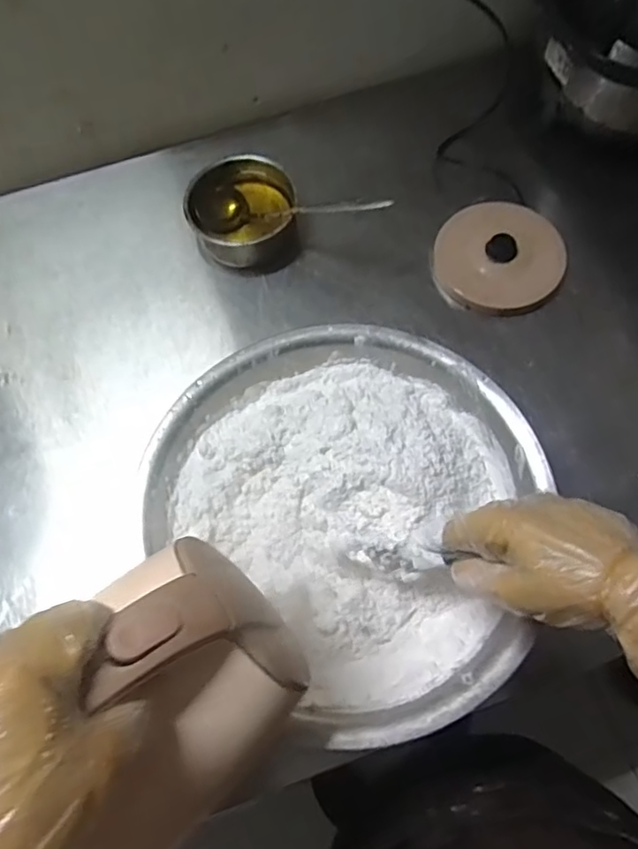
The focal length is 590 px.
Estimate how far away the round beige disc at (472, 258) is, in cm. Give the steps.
Opposite edges: (431, 257), (567, 257)
Physical size parallel to the image plane ≈ 16.5 cm
Apparent size = 567 - 431 = 136 px
Distance = focal length · physical size / apparent size = 590 · 16.5 / 136 = 71.6 cm
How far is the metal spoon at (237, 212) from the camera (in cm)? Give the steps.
Opposite edges: (200, 229), (388, 199)
Physical size parallel to the image plane ≈ 23.7 cm
Apparent size = √((388 - 200)² + (229 - 199)²) = 190 px
Distance = focal length · physical size / apparent size = 590 · 23.7 / 190 = 73.6 cm
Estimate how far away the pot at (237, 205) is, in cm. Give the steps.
Opposite edges: (245, 154), (245, 273)
Physical size parallel to the image plane ≈ 14.9 cm
Apparent size = 273 - 154 = 119 px
Distance = focal length · physical size / apparent size = 590 · 14.9 / 119 = 73.9 cm
